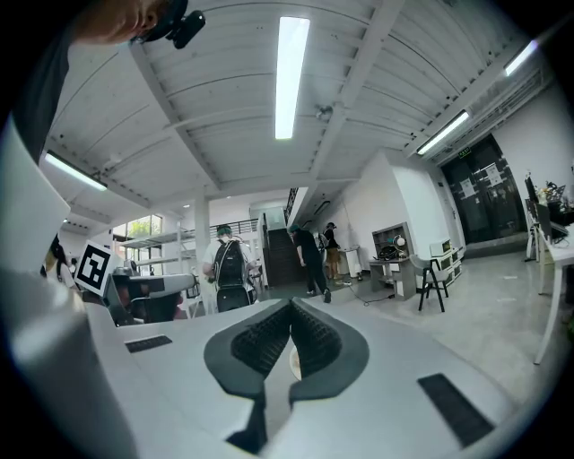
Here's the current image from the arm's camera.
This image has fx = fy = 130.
How far off is pixel (343, 281) from whoever took this picture, in meters? Number only.

3.39

Verify: pixel (317, 141) has smaller depth from the camera than pixel (357, 279).

Yes

Estimate the camera's range to pixel (326, 185). I need it in meters. Number only.

3.81

